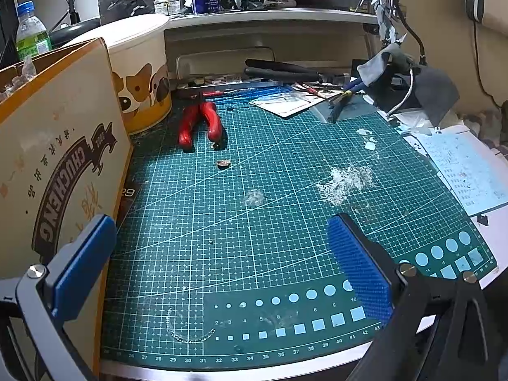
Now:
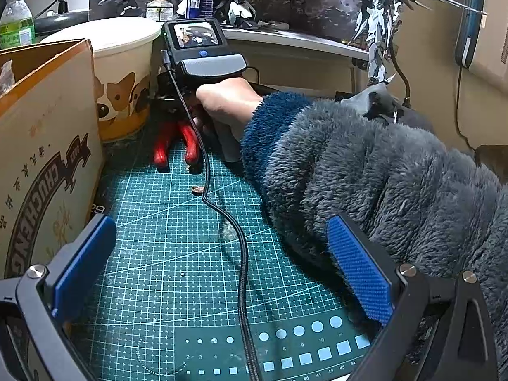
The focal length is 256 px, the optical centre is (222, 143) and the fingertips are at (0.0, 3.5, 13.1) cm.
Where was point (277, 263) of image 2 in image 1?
[304, 224]
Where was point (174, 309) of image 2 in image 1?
[203, 276]
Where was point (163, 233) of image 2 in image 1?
[191, 206]
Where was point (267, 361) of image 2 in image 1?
[297, 323]
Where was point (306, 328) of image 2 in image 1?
[337, 287]
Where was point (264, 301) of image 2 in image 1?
[293, 262]
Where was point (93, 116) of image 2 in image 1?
[115, 108]
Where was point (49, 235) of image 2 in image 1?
[78, 211]
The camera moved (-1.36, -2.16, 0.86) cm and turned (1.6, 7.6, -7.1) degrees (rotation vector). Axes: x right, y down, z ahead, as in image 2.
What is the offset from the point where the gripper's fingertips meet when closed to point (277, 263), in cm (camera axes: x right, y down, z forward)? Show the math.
Same point in image 1: (304, 224)
Lens distortion: too large to triangulate
Estimated depth ≈ 19.8 cm
Right of the camera ≈ 4.7 cm
Down from the camera ≈ 10.2 cm
Offset = (right, down, depth) - fingertips = (4.7, 10.2, 19.8) - (0.0, 3.5, 13.1) = (4.7, 6.7, 6.7) cm
Between the fingers? no
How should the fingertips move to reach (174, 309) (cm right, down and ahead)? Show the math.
Same point in image 1: (203, 276)
Lens distortion: too large to triangulate
Estimated depth ≈ 15.5 cm
Right of the camera ≈ -3.5 cm
Down from the camera ≈ 12.0 cm
Offset = (right, down, depth) - fingertips = (-3.5, 12.0, 15.5) - (0.0, 3.5, 13.1) = (-3.5, 8.5, 2.4) cm
Between the fingers? no
